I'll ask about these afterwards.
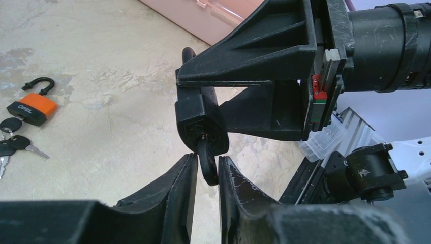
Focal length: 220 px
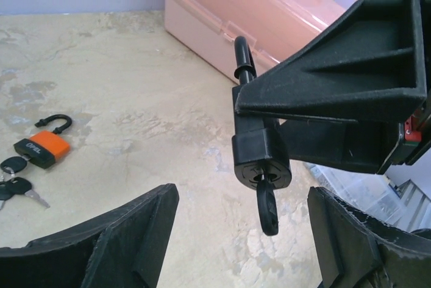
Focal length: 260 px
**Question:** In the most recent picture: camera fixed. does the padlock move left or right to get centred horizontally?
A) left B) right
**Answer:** B

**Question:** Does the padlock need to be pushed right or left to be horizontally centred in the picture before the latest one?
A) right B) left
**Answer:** A

